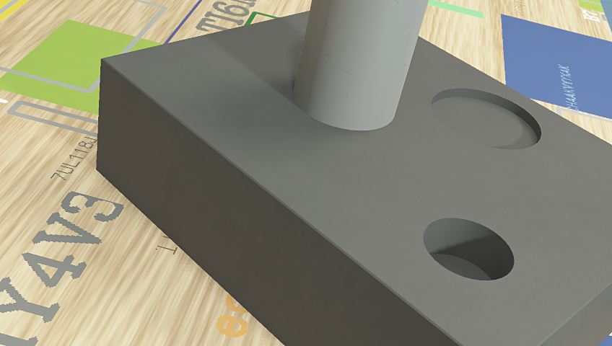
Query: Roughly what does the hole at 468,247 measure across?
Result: 30 mm.
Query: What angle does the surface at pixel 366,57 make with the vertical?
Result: 0 deg.
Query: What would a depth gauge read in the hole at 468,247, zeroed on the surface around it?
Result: 16 mm.
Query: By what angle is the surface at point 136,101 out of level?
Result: 90 deg.
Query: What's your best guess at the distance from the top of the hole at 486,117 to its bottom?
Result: 4 mm.
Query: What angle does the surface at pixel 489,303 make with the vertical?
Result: 90 deg.
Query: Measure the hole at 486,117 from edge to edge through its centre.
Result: 47 mm.
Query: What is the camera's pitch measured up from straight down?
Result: 55 deg.
